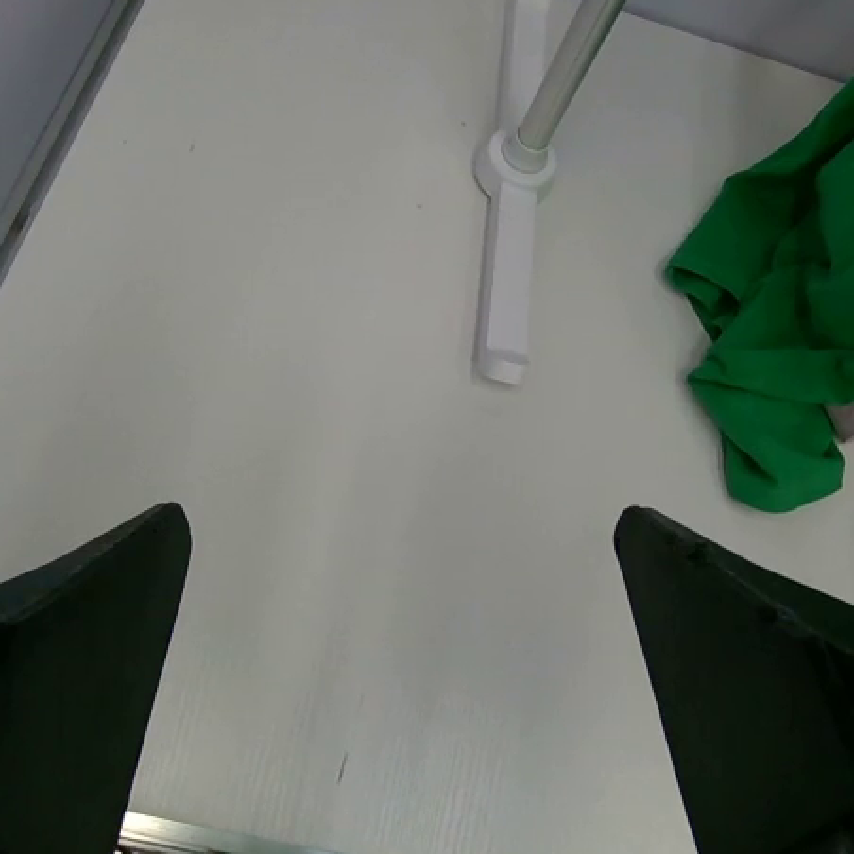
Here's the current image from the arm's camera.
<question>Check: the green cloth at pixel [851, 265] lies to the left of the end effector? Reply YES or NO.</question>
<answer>NO</answer>
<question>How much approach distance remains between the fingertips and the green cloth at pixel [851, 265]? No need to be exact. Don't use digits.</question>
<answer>three hundred two millimetres</answer>
